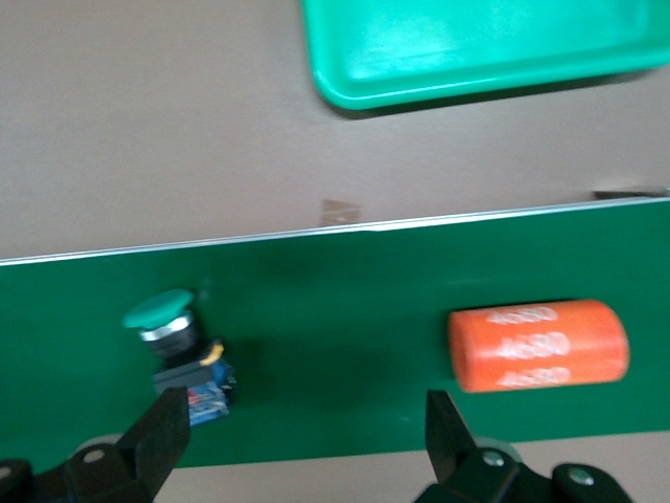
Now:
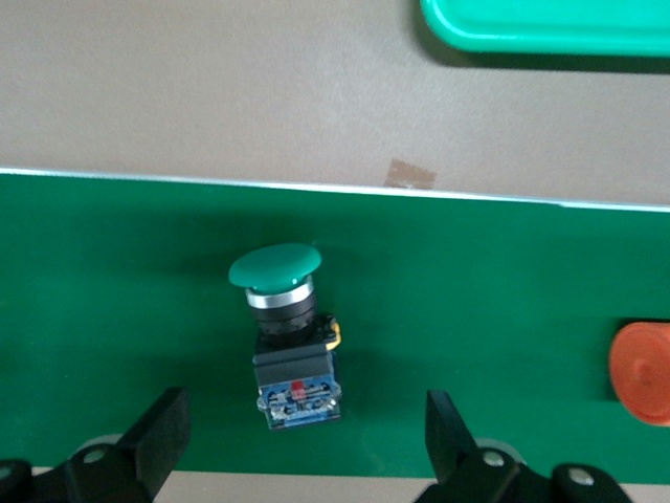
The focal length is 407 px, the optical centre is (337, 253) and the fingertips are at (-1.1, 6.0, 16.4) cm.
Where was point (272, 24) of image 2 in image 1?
[211, 113]
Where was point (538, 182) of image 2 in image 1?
[449, 199]
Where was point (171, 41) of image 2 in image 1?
[134, 140]
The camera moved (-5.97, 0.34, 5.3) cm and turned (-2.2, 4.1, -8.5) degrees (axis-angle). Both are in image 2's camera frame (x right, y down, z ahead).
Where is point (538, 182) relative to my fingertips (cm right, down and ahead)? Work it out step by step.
Same point in image 1: (449, 199)
Lens distortion: small
With the camera's turn undone = (449, 199) rotated by (2.2, -4.1, 8.5) degrees = (427, 199)
Shift in x = 427 − 538 = -111 px
Pixels from centre = 427 − 337 = 90 px
Depth = (focal length × move right − pixels from centre × move ahead) ÷ shift = (407 × (-5.97) − 90 × 5.3) ÷ (-111) = (-2429.79 − 477) ÷ (-111) = -2906.79 ÷ (-111) = 26.2 cm
Right of the camera ≈ 13.1 cm
Down from the camera ≈ -4.6 cm
From the fingertips = (right, down, depth) − fingertips = (13.1, -4.6, 26.2) − (-1.1, 6.0, 16.4) = (14.2, -10.6, 9.8) cm
Would closing now pinch that exact spot? no
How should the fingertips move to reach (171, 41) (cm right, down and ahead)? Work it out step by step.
Same point in image 1: (134, 140)
Lens distortion: small
With the camera's turn undone = (134, 140) rotated by (2.2, -4.1, 8.5) degrees = (115, 86)
Shift in x = 115 − 171 = -56 px
Pixels from centre = 115 − 337 = -222 px
Depth = (focal length × move right − pixels from centre × move ahead) ÷ shift = (407 × (-5.97) − (-222) × 5.3) ÷ (-56) = (-2429.79 − (-1176.6)) ÷ (-56) = -1253.19 ÷ (-56) = 22.4 cm
Right of the camera ≈ -9.3 cm
Down from the camera ≈ -11.9 cm
From the fingertips = (right, down, depth) − fingertips = (-9.3, -11.9, 22.4) − (-1.1, 6.0, 16.4) = (-8.2, -17.9, 6.0) cm
Would closing now pinch that exact spot? no
